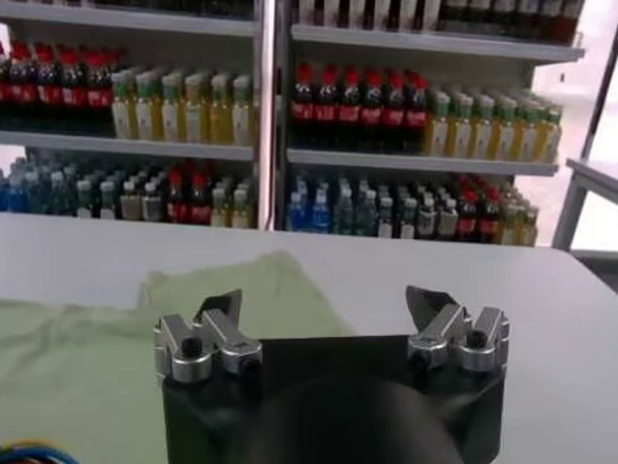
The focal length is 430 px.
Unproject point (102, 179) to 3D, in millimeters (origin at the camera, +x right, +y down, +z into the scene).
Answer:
(-711, -180, 1539)

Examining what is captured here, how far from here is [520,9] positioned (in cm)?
125.1

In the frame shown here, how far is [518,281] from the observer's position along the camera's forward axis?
0.489 meters

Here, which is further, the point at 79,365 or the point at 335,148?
the point at 335,148

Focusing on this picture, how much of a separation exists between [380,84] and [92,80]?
87.7 centimetres

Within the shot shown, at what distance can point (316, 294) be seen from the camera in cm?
44.3

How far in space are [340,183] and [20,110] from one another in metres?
1.025

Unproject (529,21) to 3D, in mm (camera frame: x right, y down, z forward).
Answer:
(676, -643, 1280)

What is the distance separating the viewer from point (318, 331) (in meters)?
0.388

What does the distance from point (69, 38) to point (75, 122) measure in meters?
0.404

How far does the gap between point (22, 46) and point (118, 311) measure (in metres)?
1.436

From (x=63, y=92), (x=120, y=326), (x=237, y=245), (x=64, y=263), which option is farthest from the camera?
(x=63, y=92)

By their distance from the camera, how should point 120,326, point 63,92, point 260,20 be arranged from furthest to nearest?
point 63,92
point 260,20
point 120,326

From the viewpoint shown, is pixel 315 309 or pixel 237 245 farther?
pixel 237 245

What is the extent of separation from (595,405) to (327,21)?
1250 mm

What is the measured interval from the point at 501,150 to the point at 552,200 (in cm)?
65.8

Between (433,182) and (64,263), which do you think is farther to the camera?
(433,182)

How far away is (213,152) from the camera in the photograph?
1.367m

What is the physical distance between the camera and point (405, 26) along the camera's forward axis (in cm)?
128.9

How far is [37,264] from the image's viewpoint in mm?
475

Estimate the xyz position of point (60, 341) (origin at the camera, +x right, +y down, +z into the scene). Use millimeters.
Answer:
(-201, 89, 363)

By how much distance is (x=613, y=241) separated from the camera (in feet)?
7.130

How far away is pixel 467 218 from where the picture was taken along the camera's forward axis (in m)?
1.434
